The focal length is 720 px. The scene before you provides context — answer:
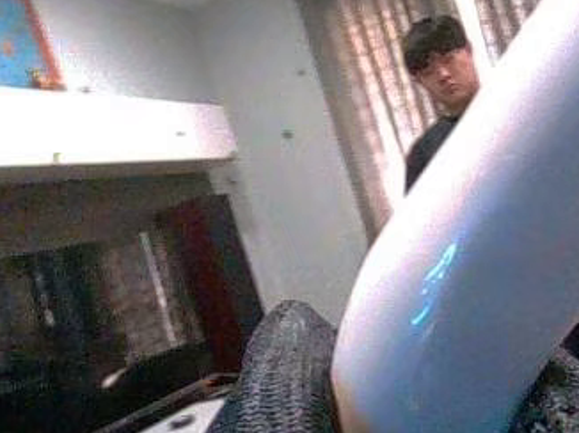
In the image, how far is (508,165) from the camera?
0.07 metres

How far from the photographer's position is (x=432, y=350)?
0.07m

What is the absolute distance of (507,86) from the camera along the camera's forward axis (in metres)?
0.07

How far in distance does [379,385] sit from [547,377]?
0.02 meters

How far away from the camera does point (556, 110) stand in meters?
0.07

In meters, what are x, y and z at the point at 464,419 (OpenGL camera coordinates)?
(0.018, -0.020, -0.070)

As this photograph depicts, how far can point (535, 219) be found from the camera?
0.07 meters

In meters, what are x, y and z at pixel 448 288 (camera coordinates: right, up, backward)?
(0.016, -0.007, -0.070)

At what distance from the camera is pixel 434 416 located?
0.07m

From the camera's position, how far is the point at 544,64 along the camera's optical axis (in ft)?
0.23

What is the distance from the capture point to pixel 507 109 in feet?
0.24

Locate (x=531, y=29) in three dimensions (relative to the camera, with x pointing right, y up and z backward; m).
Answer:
(0.025, 0.020, -0.076)

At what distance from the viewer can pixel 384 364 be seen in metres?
0.07

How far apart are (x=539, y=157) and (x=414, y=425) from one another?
0.096ft
